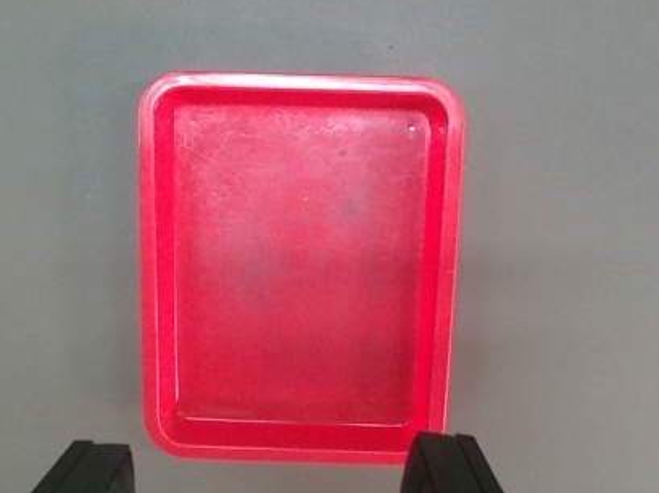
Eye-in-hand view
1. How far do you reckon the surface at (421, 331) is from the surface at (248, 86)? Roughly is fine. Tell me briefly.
Somewhere around 26 centimetres.
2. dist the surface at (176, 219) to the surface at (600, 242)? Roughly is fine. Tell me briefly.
Roughly 37 centimetres.
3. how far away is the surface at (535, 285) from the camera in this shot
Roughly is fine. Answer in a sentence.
Its depth is about 55 centimetres.
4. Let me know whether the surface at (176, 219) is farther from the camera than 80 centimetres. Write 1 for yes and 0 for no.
0
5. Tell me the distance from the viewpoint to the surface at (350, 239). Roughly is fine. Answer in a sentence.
It's about 55 centimetres away.
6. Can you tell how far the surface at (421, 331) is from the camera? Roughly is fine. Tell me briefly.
55 centimetres.
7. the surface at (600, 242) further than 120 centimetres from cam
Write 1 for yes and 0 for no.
0
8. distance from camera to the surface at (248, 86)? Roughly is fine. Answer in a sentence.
That's 51 centimetres.
